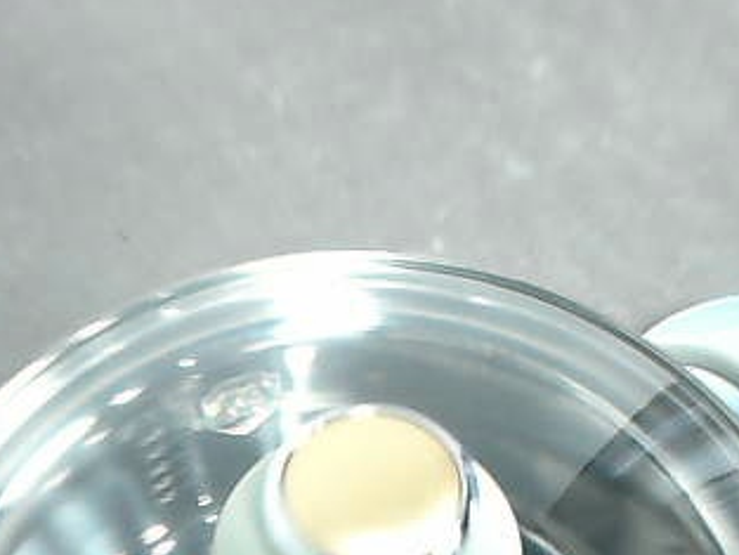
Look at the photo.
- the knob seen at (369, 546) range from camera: 8.2 inches
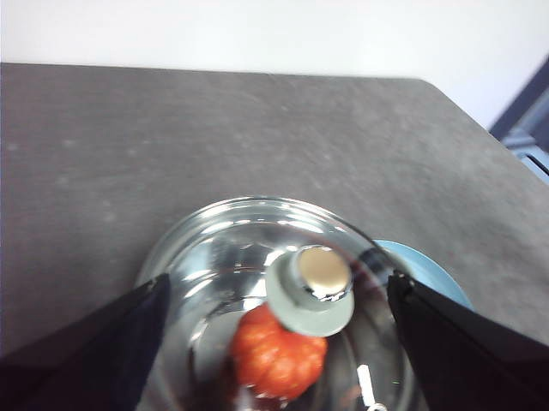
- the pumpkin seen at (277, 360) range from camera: 11.6 inches
